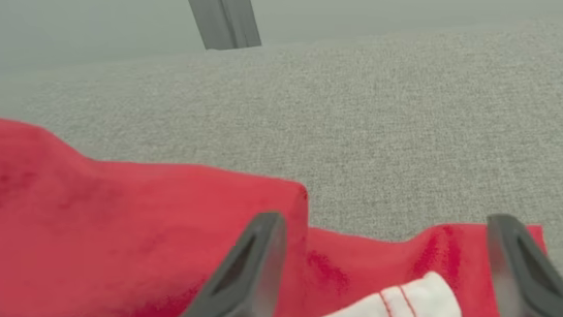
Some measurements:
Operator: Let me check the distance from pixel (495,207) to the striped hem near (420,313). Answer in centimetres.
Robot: 8.7 cm.
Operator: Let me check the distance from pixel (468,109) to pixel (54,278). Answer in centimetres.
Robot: 18.8 cm.
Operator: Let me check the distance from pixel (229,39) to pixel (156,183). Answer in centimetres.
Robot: 53.3 cm.
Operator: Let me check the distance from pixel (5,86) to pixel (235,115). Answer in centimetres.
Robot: 19.7 cm.
